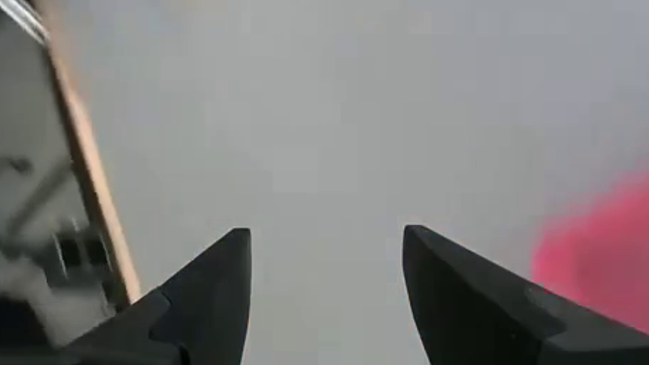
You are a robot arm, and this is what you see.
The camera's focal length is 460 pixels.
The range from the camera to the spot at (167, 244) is 380 millimeters.
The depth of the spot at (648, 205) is 225 millimeters.
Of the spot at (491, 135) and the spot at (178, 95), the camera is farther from the spot at (178, 95).
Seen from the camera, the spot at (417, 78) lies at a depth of 297 millimeters.
